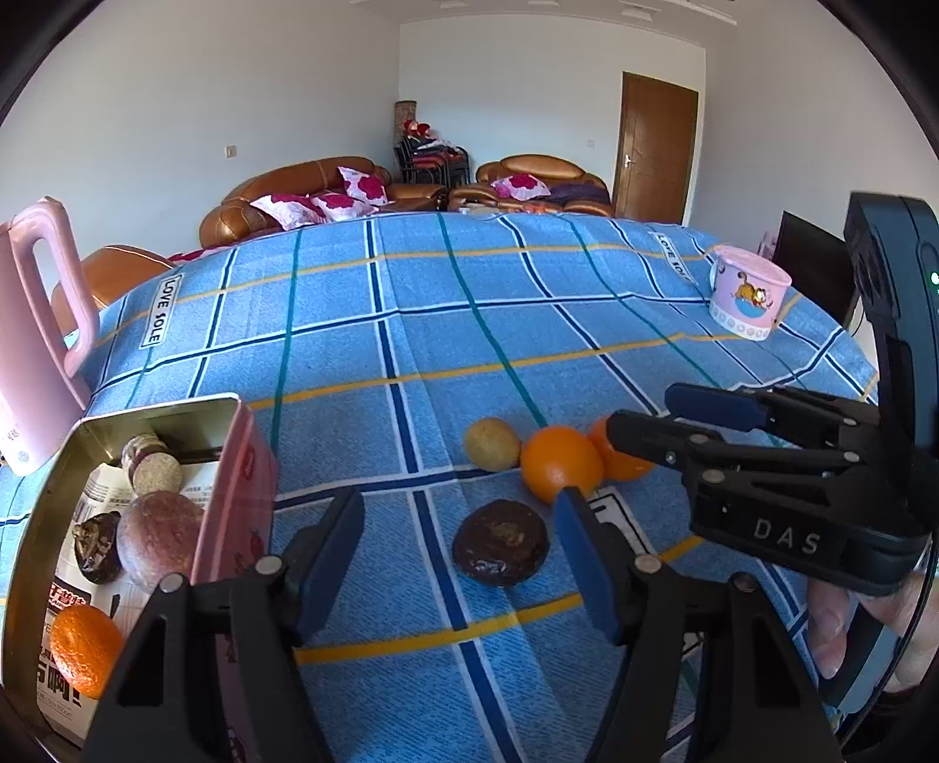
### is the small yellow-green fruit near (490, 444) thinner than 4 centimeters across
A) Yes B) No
A

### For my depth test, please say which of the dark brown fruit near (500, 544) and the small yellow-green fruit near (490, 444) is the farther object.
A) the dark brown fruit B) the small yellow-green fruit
B

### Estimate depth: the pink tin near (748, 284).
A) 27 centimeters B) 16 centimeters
A

